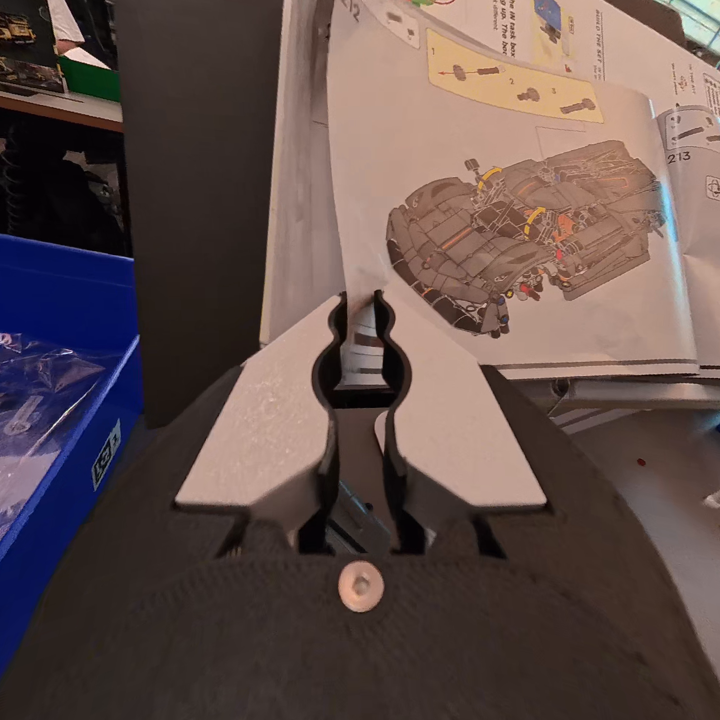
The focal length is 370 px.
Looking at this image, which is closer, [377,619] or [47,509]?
[377,619]

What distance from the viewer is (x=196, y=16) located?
0.173 m

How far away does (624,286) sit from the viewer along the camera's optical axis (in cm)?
18.8

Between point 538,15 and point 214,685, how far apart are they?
1.168 ft

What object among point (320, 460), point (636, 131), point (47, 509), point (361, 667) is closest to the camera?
point (361, 667)

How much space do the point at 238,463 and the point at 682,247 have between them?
303mm

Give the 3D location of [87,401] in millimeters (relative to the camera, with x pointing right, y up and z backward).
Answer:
(-218, -32, -300)

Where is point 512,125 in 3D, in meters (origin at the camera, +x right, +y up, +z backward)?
(0.088, 0.135, -0.198)

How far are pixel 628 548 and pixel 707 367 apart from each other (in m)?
0.244

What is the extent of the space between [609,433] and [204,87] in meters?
0.551

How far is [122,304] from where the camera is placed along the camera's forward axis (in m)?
0.326

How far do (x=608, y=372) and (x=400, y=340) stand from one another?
0.425 feet

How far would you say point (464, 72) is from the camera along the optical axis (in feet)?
0.629

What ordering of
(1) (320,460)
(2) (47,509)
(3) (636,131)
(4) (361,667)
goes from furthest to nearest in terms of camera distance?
1. (3) (636,131)
2. (2) (47,509)
3. (1) (320,460)
4. (4) (361,667)

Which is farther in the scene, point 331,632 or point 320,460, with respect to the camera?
point 320,460

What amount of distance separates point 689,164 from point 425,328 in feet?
0.905

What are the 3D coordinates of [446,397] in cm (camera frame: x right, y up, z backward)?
(2.0, -0.8, -8.6)

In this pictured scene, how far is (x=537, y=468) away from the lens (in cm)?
7.0

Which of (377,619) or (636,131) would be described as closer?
(377,619)

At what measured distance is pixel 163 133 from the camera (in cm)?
16.7

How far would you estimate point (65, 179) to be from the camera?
139.6 cm

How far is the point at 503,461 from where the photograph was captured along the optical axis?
72mm

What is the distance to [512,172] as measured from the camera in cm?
19.3
